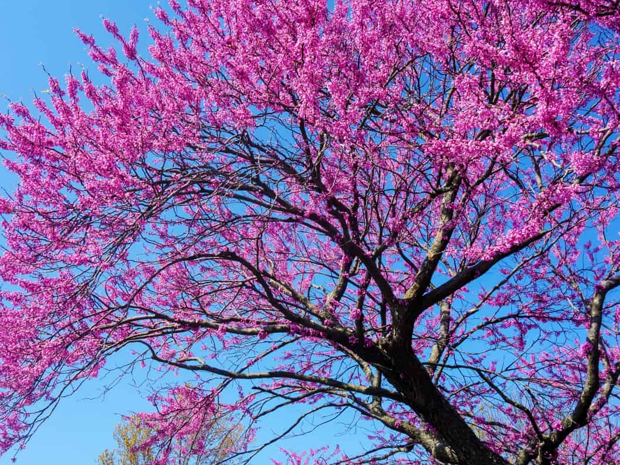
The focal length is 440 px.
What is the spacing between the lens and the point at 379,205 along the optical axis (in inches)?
235

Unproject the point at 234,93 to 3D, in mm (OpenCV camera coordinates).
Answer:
(-787, -1461, 4652)

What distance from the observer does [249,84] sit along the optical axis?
444 cm

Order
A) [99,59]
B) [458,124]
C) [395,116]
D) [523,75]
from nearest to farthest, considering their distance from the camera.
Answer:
[523,75], [458,124], [395,116], [99,59]

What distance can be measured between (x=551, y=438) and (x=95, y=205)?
4.74 meters

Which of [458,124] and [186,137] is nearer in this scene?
[458,124]

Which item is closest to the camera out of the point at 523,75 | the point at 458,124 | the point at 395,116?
the point at 523,75

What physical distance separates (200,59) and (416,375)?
4.10 metres

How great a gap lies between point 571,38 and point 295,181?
8.27 feet

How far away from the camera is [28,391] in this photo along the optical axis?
455 cm

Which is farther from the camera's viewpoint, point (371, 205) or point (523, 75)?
point (371, 205)

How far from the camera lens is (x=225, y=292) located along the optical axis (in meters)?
6.96

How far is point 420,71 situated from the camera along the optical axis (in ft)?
17.7

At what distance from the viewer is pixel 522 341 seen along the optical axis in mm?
5991

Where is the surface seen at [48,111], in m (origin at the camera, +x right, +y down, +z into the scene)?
(-2.95, -1.37, 5.06)

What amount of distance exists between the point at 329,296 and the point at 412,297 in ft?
4.75

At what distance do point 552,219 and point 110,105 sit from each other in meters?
4.50

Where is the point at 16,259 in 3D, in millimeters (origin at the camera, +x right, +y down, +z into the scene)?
(-3014, 281, 4643)

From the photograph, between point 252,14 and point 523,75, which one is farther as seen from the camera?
point 252,14

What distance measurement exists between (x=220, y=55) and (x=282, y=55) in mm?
926

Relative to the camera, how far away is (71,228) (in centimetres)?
413

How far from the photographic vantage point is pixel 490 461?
4437 mm

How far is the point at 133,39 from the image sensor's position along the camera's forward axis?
5.39 m
